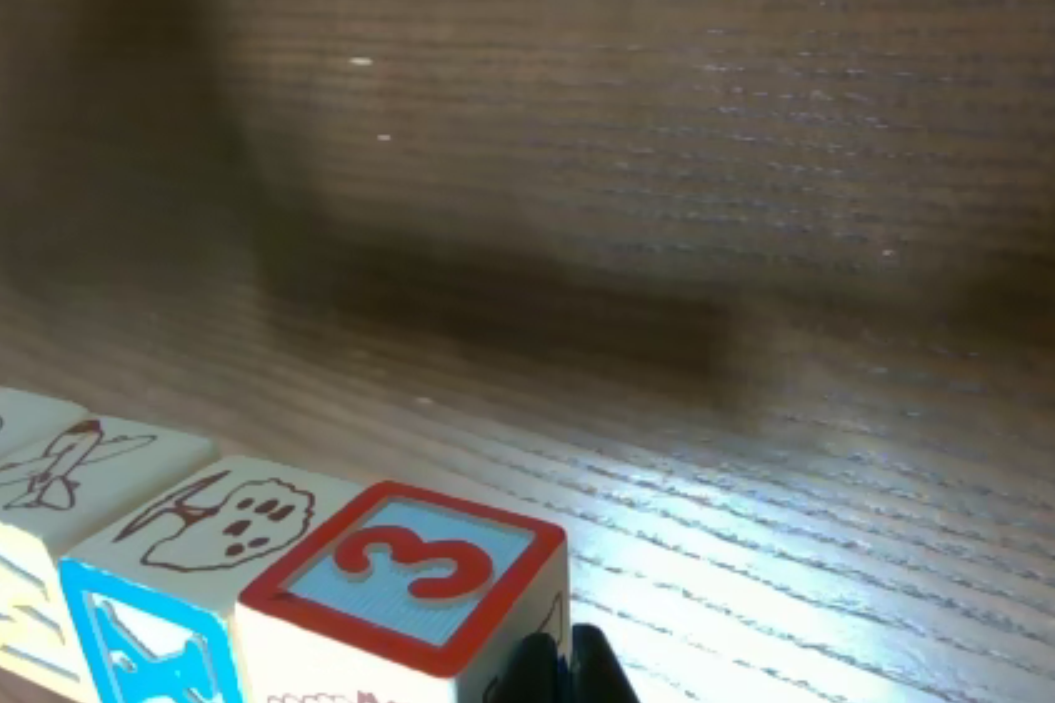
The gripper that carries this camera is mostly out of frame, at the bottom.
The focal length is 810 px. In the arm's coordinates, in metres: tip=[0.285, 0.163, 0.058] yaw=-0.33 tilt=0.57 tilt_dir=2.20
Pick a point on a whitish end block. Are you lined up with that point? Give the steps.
Whitish end block: pixel (413, 576)
Where the gripper would land: (707, 545)
Offset right in the picture ~ -0.016 m
Offset up in the picture ~ 0.013 m (measured parallel to the ground, though from here the point appears below the landing spot)
Picture right, in the arm's axes = (cos(yaw), sin(yaw)) = (cos(-0.33), sin(-0.33)) = (0.946, -0.324)
Picture up, in the arm's axes = (-sin(yaw), cos(yaw)) = (0.324, 0.946)
Move = offset right * picture right + offset up * picture up = -0.016 * (0.946, -0.324) + 0.013 * (0.324, 0.946) = (-0.011, 0.017) m
Goal = tip + move = (0.285, 0.163) + (-0.011, 0.017) = (0.274, 0.180) m
Length of the move = sqrt((-0.011)**2 + 0.017**2) = 0.02025 m
Lined up (within 0.02 m)? 0.02025 >= 0.02, so no
